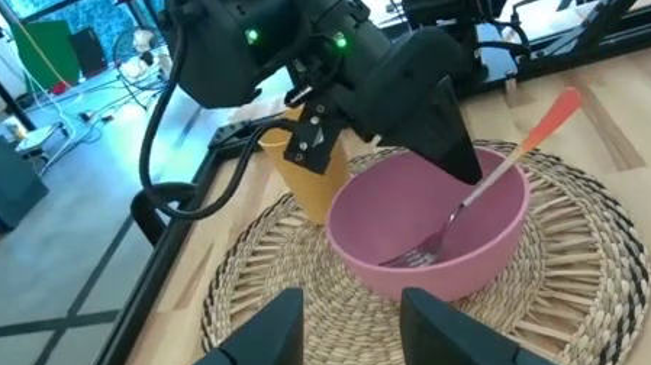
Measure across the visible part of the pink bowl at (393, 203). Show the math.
Physical span ≈ 14.6 cm
Opposite edges: (329, 216), (518, 241)
Apparent span = √((518 - 329)² + (241 - 216)²) = 191 px
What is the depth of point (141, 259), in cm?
229.7
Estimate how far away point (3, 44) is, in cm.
441.6
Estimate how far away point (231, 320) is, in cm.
44.7
